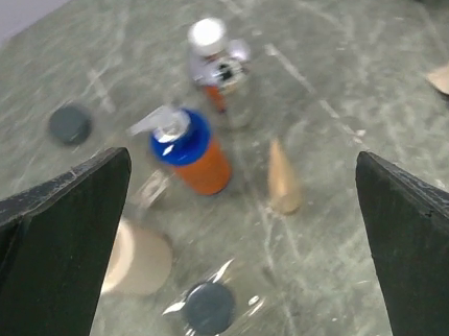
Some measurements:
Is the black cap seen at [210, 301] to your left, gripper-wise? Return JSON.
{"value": true}
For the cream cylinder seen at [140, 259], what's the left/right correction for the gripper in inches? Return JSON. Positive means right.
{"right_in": -3.8}
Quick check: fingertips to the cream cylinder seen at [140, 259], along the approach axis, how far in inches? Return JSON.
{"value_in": 2.0}
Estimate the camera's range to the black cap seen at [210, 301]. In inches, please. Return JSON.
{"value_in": 10.8}
